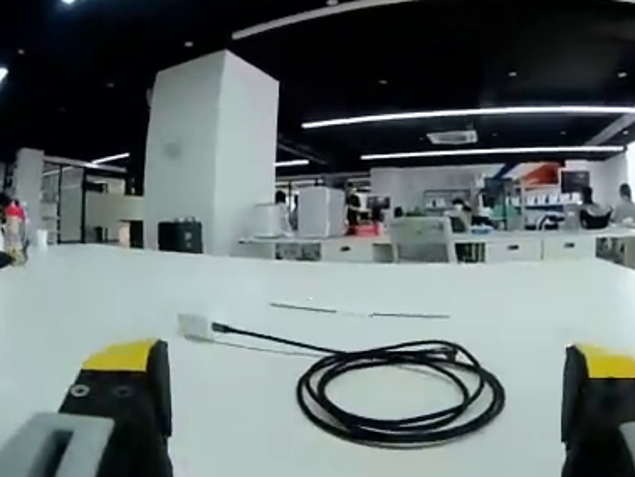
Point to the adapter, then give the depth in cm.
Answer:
(197, 326), 40.9 cm

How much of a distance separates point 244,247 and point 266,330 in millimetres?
3051

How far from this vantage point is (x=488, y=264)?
959 millimetres

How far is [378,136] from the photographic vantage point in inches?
203.60

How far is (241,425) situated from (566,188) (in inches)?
218.23

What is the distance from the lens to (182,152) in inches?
129.51

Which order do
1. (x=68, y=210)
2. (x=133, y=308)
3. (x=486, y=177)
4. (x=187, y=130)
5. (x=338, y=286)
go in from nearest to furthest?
1. (x=133, y=308)
2. (x=338, y=286)
3. (x=187, y=130)
4. (x=486, y=177)
5. (x=68, y=210)

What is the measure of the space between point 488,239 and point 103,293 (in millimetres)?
2331

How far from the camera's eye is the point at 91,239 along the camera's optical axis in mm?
6461

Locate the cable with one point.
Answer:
[400,393]

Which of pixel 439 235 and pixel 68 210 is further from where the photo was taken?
pixel 68 210

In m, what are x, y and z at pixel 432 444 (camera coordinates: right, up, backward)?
(0.067, -0.133, -0.190)

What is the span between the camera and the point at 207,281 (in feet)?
2.747

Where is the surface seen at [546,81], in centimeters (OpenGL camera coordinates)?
(283.8, 192.7, -344.2)

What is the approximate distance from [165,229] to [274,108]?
1.886 meters

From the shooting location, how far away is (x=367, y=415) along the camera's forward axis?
237 millimetres

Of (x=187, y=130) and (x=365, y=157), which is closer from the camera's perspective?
(x=187, y=130)

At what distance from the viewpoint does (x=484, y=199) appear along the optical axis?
5144mm

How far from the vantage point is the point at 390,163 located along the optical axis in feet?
18.115
